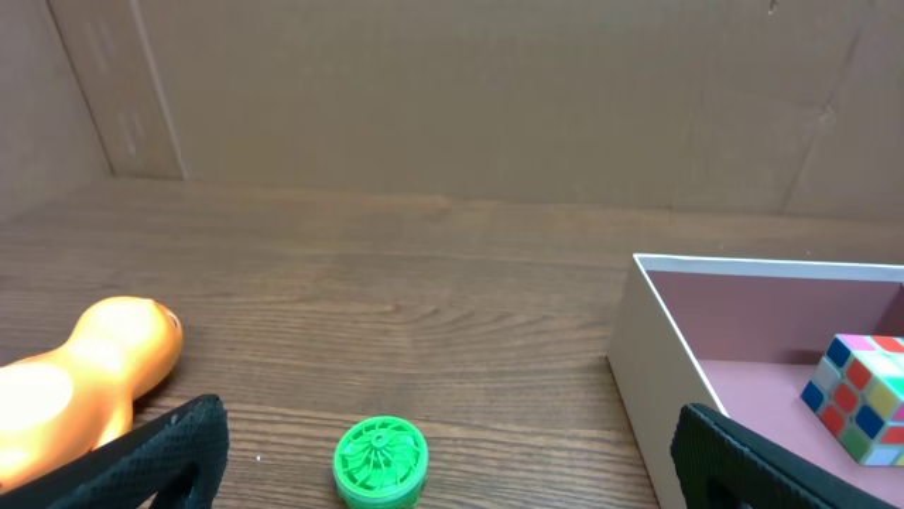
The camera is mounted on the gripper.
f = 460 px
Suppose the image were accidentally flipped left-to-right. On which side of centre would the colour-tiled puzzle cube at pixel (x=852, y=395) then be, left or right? left
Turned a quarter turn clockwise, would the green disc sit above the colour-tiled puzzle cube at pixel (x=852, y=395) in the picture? yes
